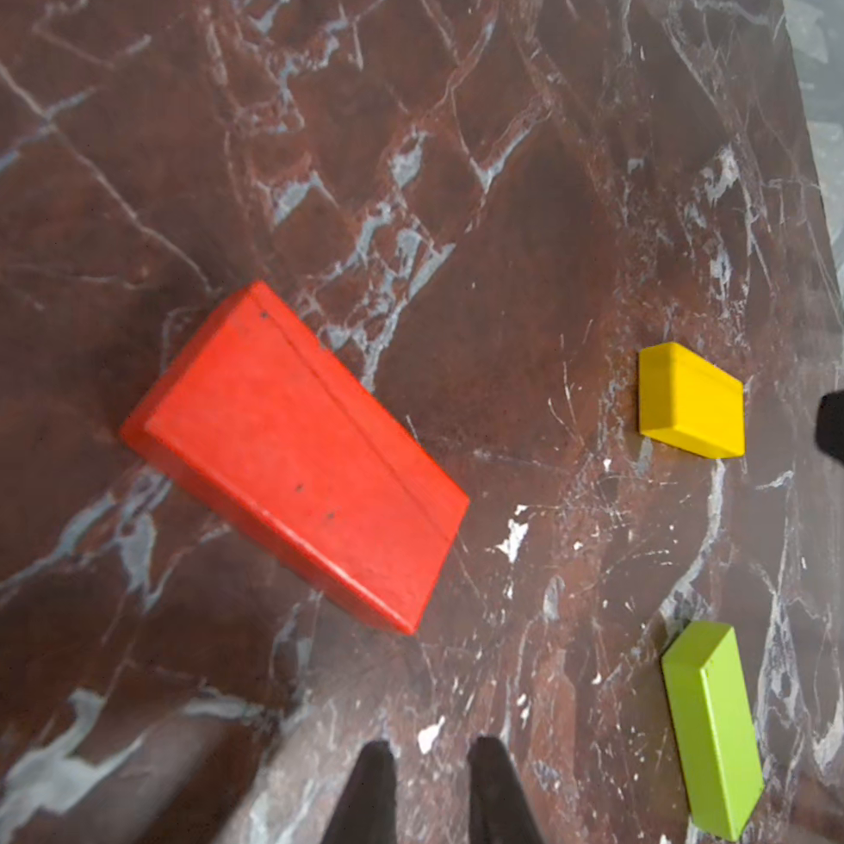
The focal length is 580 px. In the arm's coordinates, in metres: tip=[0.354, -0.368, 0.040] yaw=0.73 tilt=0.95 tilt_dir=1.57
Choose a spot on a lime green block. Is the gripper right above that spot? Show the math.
Lime green block: at (699, 664)
Spot straight below the gripper: (345, 734)
Gap right in the picture ≈ 0.132 m
Gap up in the picture ≈ -0.003 m
Picture right, in the arm's axes = (cos(yaw), sin(yaw)) = (cos(0.73), sin(0.73)) = (0.745, 0.667)
Picture up, in the arm's axes = (-sin(yaw), cos(yaw)) = (-0.667, 0.745)
Move = gap right × picture right + gap up × picture up = 0.132 × (0.745, 0.667) + (-0.003) × (-0.667, 0.745) = (0.100, 0.086) m
Goal = tip + move = (0.354, -0.368) + (0.100, 0.086) = (0.454, -0.282) m
Length of the move = √(0.100² + 0.086²) = 0.132 m
Lined up (within 0.02 m)? 0.132 ≥ 0.02, so no
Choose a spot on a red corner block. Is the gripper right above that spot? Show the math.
Red corner block: at (263, 427)
Spot straight below the gripper: (345, 734)
Gap right in the picture ≈ -0.028 m
Gap up in the picture ≈ 0.051 m
Picture right, in the arm's axes = (cos(yaw), sin(yaw)) = (cos(0.73), sin(0.73)) = (0.745, 0.667)
Picture up, in the arm's axes = (-sin(yaw), cos(yaw)) = (-0.667, 0.745)
Move = gap right × picture right + gap up × picture up = -0.028 × (0.745, 0.667) + 0.051 × (-0.667, 0.745) = (-0.055, 0.019) m
Goal = tip + move = (0.354, -0.368) + (-0.055, 0.019) = (0.299, -0.349) m
Length of the move = √((-0.055)² + 0.019²) = 0.058 m
Lined up (within 0.02 m)? 0.058 ≥ 0.02, so no
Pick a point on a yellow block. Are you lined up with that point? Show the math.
Yellow block: at (688, 394)
Spot straight below the gripper: (345, 734)
Gap right in the picture ≈ 0.129 m
Gap up in the picture ≈ 0.083 m
Picture right, in the arm's axes = (cos(yaw), sin(yaw)) = (cos(0.73), sin(0.73)) = (0.745, 0.667)
Picture up, in the arm's axes = (-sin(yaw), cos(yaw)) = (-0.667, 0.745)
Move = gap right × picture right + gap up × picture up = 0.129 × (0.745, 0.667) + 0.083 × (-0.667, 0.745) = (0.041, 0.148) m
Goal = tip + move = (0.354, -0.368) + (0.041, 0.148) = (0.395, -0.220) m
Length of the move = √(0.041² + 0.148²) = 0.154 m
Lined up (within 0.02 m)? 0.154 ≥ 0.02, so no
